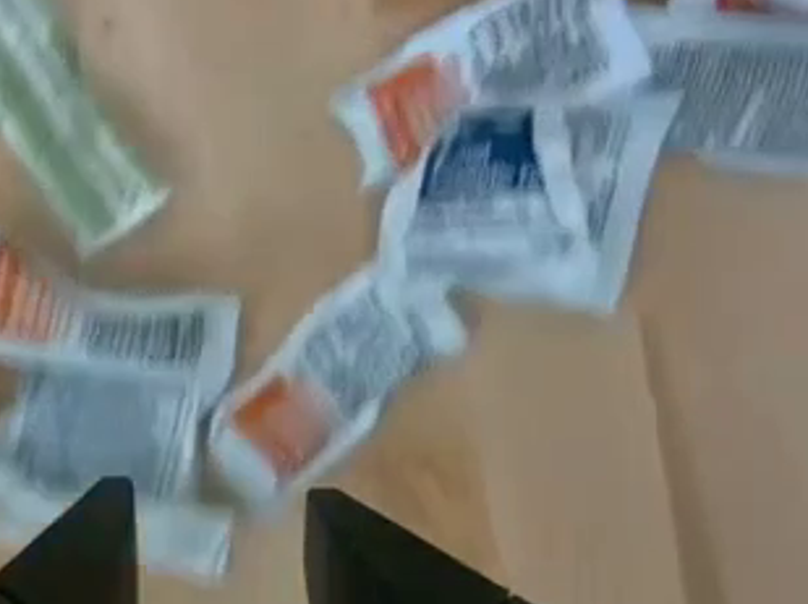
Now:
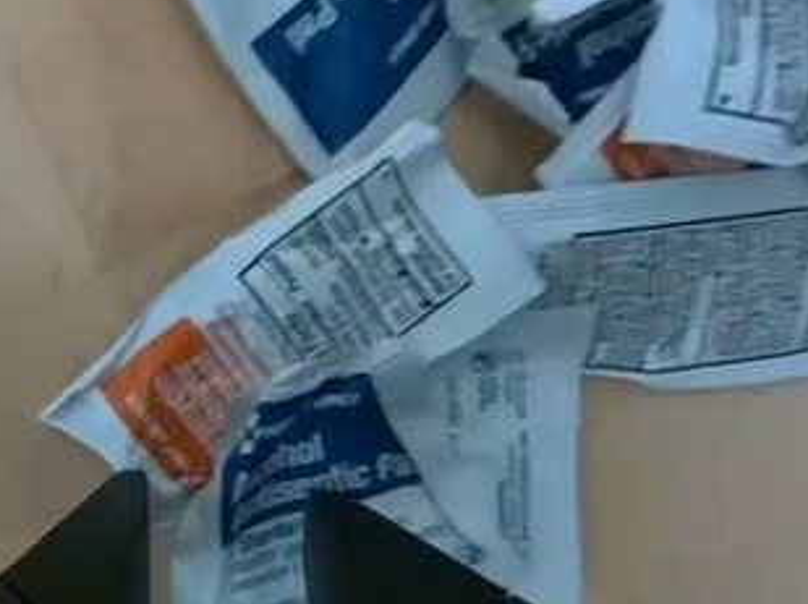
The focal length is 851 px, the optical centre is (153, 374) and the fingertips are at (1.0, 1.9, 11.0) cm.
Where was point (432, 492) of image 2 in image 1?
[549, 195]
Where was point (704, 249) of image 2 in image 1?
[764, 67]
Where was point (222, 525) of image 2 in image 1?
[421, 188]
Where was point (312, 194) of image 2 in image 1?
out of view
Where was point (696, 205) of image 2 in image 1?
[767, 36]
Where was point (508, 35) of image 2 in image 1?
out of view
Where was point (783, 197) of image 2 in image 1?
out of view
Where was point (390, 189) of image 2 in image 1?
out of view
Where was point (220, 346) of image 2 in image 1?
[446, 76]
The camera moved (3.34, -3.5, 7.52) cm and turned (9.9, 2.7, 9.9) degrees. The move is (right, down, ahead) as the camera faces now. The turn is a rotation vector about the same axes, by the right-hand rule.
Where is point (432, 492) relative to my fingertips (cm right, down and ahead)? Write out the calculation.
In image 1: (549, 195)
Lens distortion: small
Corrected for the turn = (549, 195) rotated by (-9.9, -2.7, -9.9) degrees = (469, 287)
Parallax in y = 287 − 492 = -205 px
Pixels from centre = 287 − 374 = -87 px
Depth = (focal length × move down − pixels from centre × move ahead) ÷ parallax = (851 × (-3.5) − (-87) × 7.52) ÷ (-205) = (-2978.5 − (-654.24)) ÷ (-205) = -2324.26 ÷ (-205) = 11.3 cm
Right of the camera = (x − centre x) × depth ÷ focal length = (432 − 153) × 11.3 ÷ 851 = 3.7 cm
Down from the camera = (y − centre y) × depth ÷ focal length = (492 − 374) × 11.3 ÷ 851 = 1.6 cm
Offset = (right, down, depth) − fingertips = (3.7, 1.6, 11.3) − (1.0, 1.9, 11.0) = (2.7, -0.3, 0.3) cm
Between the fingers? maybe
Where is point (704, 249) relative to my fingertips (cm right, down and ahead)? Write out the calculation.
In image 1: (764, 67)
Lens distortion: small
Corrected for the turn = (764, 67) rotated by (-9.9, -2.7, -9.9) degrees = (631, 143)
Parallax in y = 143 − 249 = -106 px
Pixels from centre = 143 − 374 = -231 px
Depth = (focal length × move down − pixels from centre × move ahead) ÷ parallax = (851 × (-3.5) − (-231) × 7.52) ÷ (-106) = (-2978.5 − (-1737.12)) ÷ (-106) = -1241.38 ÷ (-106) = 11.7 cm
Right of the camera = (x − centre x) × depth ÷ focal length = (704 − 153) × 11.7 ÷ 851 = 7.6 cm
Down from the camera = (y − centre y) × depth ÷ focal length = (249 − 374) × 11.7 ÷ 851 = -1.7 cm
Offset = (right, down, depth) − fingertips = (7.6, -1.7, 11.7) − (1.0, 1.9, 11.0) = (6.6, -3.6, 0.7) cm
Between the fingers? no
